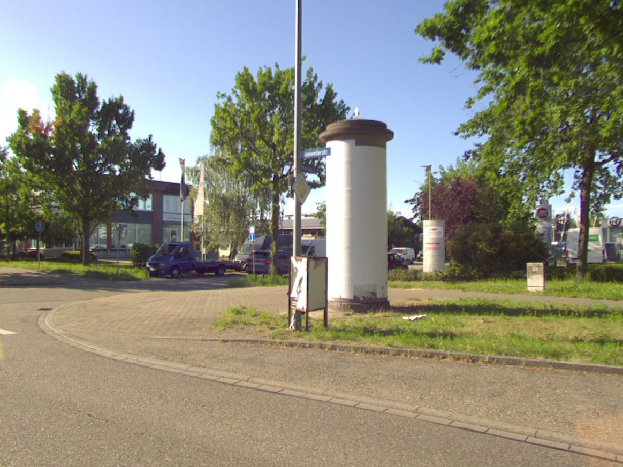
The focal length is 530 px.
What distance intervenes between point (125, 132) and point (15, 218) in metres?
11.9

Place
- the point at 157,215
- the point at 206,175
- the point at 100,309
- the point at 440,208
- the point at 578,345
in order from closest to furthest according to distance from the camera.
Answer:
the point at 578,345 < the point at 100,309 < the point at 440,208 < the point at 206,175 < the point at 157,215

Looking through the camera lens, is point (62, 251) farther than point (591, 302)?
Yes

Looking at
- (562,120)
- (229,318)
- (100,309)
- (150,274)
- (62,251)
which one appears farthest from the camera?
(62,251)

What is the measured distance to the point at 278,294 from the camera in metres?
18.0

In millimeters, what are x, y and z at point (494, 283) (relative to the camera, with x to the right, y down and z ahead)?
(6348, 1697, 19600)

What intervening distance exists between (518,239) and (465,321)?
1008 centimetres

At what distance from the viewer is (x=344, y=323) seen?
10.2 meters

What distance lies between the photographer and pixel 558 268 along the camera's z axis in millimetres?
19125

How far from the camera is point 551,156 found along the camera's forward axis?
17273 millimetres

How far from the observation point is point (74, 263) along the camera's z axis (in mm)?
39565

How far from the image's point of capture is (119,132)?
33164mm

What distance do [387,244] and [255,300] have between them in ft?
16.9

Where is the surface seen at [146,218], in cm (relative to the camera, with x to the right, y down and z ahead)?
(-1869, -164, 5886)

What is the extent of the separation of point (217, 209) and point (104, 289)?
21436 millimetres

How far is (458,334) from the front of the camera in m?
8.94

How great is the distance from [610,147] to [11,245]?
148 feet

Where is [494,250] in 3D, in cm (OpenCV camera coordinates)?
(623, 56, 1928)

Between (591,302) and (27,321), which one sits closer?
(27,321)

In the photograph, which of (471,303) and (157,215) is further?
(157,215)

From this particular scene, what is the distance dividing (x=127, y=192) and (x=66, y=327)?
27.1 m

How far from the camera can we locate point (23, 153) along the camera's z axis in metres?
29.5

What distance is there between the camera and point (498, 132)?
58.9 feet
